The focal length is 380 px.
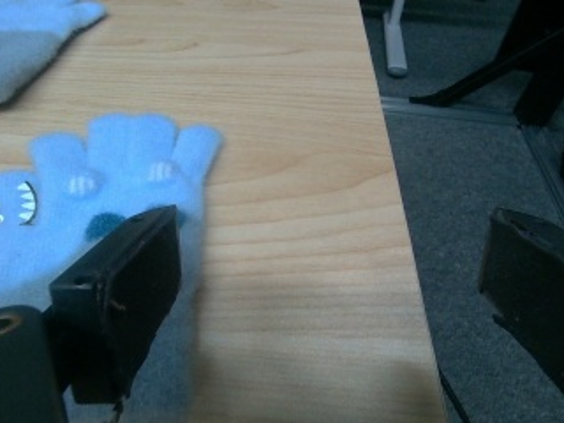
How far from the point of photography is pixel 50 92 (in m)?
0.196

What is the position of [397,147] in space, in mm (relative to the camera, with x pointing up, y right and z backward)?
(182, 327, -1074)

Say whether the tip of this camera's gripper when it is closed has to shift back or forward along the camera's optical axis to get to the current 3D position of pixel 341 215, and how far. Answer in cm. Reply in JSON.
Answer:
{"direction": "forward", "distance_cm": 3.7}

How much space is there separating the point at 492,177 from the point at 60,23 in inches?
41.48

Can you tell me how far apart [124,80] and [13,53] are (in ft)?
0.168

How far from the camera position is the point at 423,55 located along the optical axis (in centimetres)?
141.6

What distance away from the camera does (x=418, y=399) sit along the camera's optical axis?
0.107m

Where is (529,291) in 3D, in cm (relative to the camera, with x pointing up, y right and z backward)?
(-1.6, 5.0, -7.5)

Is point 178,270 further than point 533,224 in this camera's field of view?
Yes

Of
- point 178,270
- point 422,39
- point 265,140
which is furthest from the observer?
point 422,39

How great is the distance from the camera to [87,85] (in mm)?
202

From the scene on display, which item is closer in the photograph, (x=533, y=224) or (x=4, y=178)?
(x=533, y=224)

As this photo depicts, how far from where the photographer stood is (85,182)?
0.464 ft

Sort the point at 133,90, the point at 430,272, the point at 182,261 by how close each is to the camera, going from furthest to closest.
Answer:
the point at 430,272 > the point at 133,90 > the point at 182,261

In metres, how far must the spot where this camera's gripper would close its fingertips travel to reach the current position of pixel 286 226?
0.035

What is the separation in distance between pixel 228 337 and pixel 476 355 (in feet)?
2.420

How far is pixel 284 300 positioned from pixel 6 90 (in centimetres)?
16.0

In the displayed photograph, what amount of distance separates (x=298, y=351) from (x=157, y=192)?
0.244 feet

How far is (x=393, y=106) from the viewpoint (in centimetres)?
119.9

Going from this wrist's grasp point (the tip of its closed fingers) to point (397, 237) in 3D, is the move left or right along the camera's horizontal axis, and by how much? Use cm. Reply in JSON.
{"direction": "right", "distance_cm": 3.2}

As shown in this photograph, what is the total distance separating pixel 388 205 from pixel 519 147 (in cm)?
116.3

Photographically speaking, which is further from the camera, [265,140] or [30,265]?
[265,140]

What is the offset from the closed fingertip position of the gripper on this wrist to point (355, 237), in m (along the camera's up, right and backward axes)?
(-0.001, 0.016, -0.030)

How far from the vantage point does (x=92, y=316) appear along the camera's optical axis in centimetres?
6.4

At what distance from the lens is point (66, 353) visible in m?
0.065

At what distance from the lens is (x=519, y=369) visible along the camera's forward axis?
0.690 meters

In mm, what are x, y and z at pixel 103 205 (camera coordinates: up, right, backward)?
(2, -63, -136)
